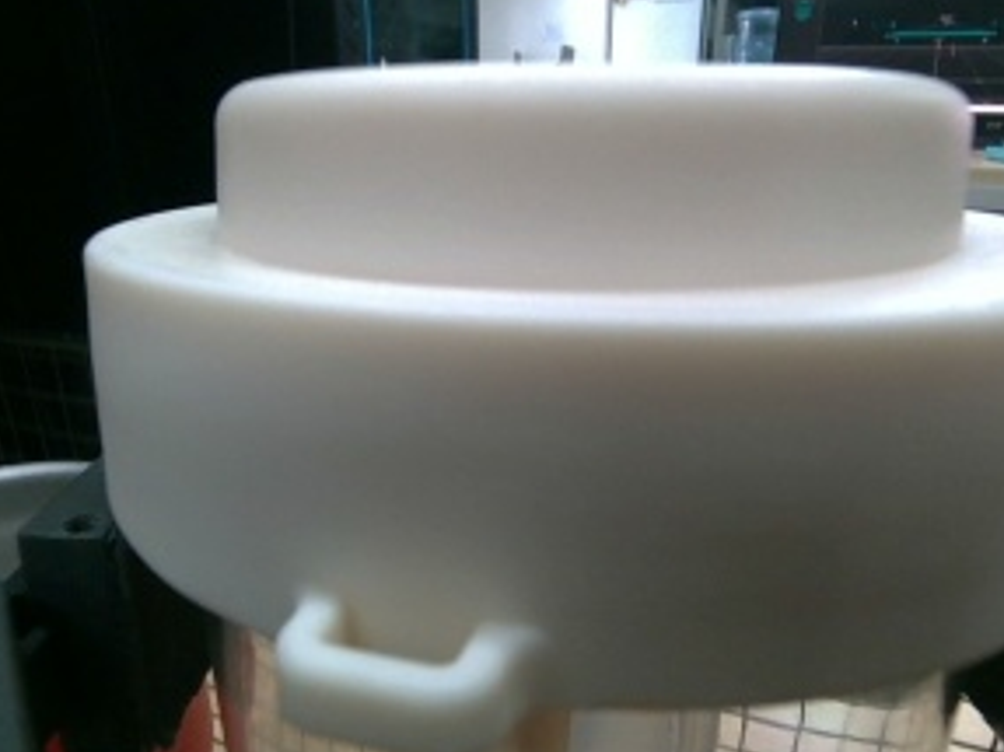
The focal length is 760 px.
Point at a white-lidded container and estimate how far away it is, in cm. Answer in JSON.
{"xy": [610, 428], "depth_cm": 4.4}
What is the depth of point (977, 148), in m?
1.43
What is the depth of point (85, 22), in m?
1.14
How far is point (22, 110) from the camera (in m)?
1.14
